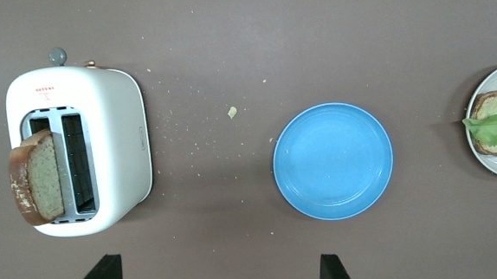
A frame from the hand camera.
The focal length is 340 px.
Prompt: How big is the sideways gap from the hand to the toaster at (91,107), and which way? Write numbers in words.
Response: Seven inches to the left.

Prompt: How much distance separates the camera from the toaster? Write numbers in words.
Response: Sixteen inches.

Prompt: Looking through the wrist camera, do I go up or down to face the toaster head-on?
Response: Up.

